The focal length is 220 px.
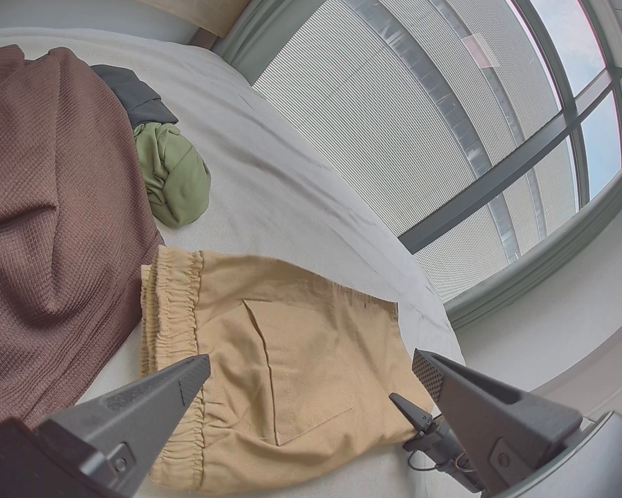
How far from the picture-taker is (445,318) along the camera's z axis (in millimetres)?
1103

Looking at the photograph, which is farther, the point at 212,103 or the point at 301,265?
the point at 212,103

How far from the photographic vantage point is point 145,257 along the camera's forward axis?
0.504 feet

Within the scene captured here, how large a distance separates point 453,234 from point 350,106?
3.463ft

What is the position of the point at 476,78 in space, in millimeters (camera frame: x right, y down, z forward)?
(937, -954, 828)

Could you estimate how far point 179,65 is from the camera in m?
0.404

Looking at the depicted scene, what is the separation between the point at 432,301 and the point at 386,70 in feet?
3.974

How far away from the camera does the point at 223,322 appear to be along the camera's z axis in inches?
7.05

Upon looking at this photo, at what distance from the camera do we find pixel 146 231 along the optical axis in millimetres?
162

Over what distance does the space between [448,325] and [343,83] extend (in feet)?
4.633

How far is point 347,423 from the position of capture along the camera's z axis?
0.203 metres

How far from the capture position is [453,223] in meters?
1.260

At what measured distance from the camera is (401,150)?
1127 mm

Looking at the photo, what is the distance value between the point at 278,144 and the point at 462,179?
4.103 ft

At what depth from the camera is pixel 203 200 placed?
225mm

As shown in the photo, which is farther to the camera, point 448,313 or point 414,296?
point 448,313

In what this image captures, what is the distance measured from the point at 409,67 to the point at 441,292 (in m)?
1.619

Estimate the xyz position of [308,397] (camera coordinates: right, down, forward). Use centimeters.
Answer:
(-0.2, 15.3, 19.8)

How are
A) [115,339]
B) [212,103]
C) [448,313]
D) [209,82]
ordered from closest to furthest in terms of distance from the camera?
[115,339]
[212,103]
[209,82]
[448,313]

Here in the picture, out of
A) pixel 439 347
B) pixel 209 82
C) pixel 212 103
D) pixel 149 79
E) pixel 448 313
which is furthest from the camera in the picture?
pixel 448 313

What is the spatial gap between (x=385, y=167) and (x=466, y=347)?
1718 mm

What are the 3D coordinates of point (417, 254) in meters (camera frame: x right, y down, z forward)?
(0.754, 0.041, 1.443)

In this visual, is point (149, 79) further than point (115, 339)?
Yes
